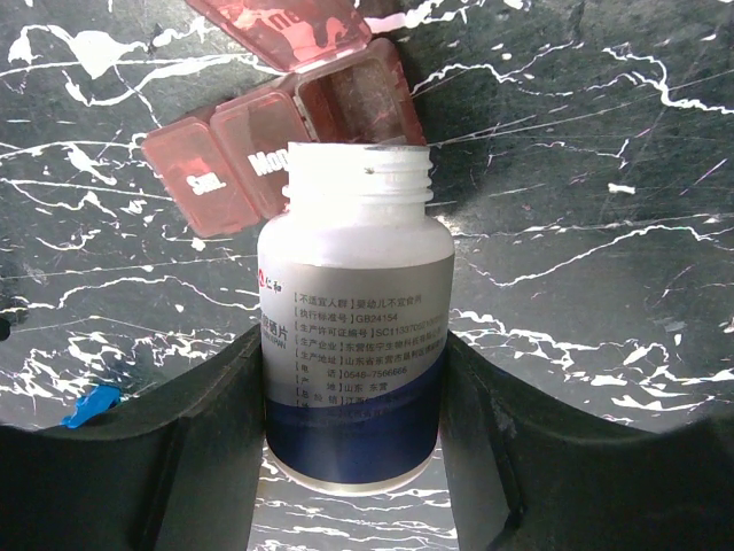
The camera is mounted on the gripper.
<question>Give your best guess for how wide the bottle seen at (356, 272) is. In inches, please.</question>
<answer>1.8 inches</answer>
<question>How much does the cap seen at (181, 152) measure along its longest side? In inches, please.</question>
<answer>1.6 inches</answer>
<question>which one is more distant the bottle seen at (356, 272) or the cap seen at (181, 152)</question>
<answer>the cap</answer>
<question>Figure out the length of the bottle seen at (356, 272). In inches, please.</question>
<answer>3.3 inches</answer>
